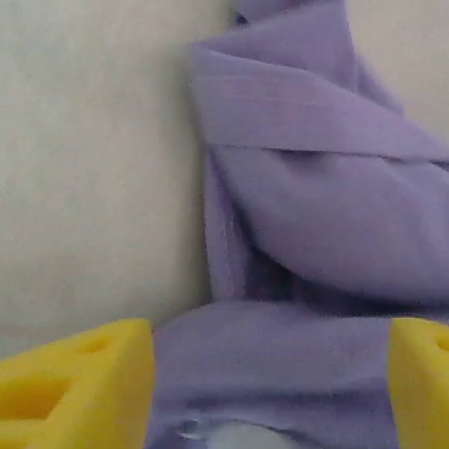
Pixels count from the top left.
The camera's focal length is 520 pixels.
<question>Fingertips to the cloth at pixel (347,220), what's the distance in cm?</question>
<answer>~7.5cm</answer>
